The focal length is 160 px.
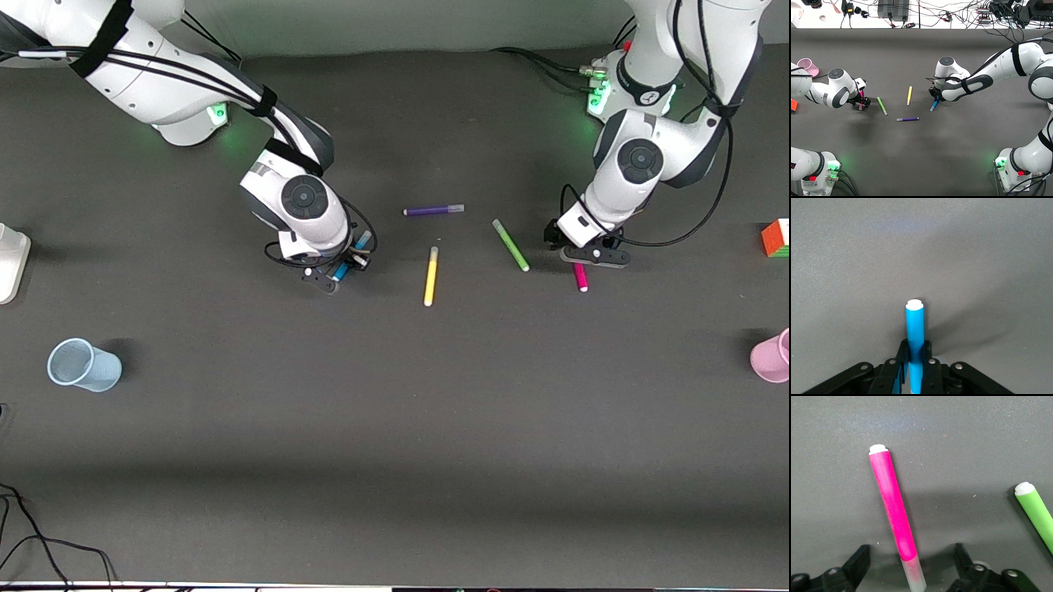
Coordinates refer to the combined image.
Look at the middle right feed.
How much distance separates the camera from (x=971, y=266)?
0.134 meters

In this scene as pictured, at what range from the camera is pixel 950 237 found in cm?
12.7

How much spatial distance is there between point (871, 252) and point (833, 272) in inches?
1.41

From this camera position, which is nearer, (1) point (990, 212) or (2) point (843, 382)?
(2) point (843, 382)

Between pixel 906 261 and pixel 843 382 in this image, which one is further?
pixel 906 261

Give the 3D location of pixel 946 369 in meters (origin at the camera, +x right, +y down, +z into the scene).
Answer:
(0.017, 0.053, 0.116)

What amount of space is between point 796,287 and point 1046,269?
21.7 centimetres

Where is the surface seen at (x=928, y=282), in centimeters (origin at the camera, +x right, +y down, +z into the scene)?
(0.5, -1.2, 13.7)

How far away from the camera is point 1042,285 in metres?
0.142

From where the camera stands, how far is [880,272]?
0.133m

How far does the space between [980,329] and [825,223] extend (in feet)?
0.525

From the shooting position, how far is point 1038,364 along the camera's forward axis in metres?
0.167

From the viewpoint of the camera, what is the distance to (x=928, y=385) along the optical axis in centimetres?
8.6

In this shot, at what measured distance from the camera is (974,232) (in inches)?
4.98

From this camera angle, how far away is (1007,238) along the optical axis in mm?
129

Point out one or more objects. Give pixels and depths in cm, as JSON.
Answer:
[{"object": "blue marker", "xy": [915, 328], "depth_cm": 13.5}]

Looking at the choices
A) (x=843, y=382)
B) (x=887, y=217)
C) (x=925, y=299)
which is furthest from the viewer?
(x=925, y=299)

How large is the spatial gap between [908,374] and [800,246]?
0.152 metres
